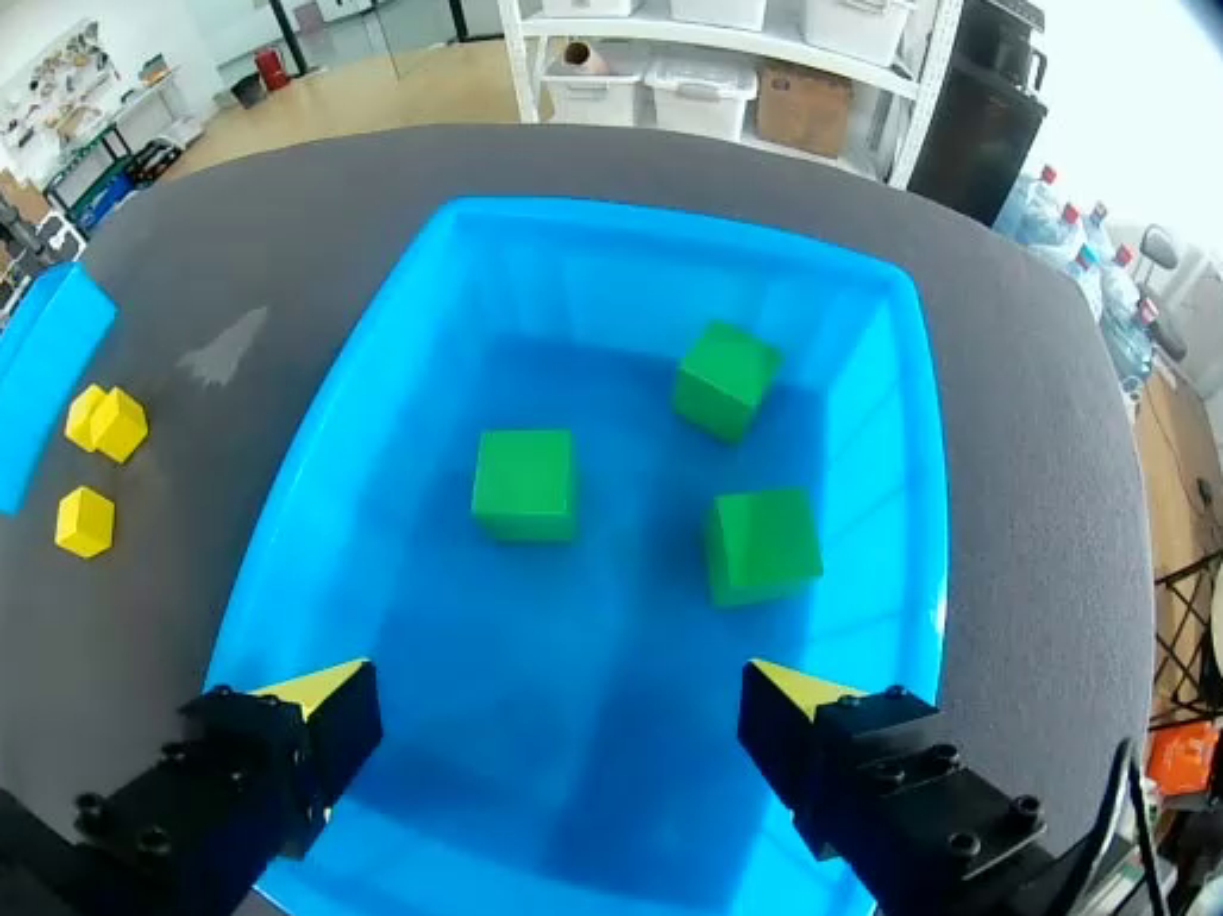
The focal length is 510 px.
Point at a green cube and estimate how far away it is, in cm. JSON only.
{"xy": [527, 474], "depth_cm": 15.4}
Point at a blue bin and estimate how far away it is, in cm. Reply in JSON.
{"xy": [557, 843], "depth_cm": 13.8}
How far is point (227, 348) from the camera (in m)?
0.248
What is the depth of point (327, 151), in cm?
33.8
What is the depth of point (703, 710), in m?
0.152
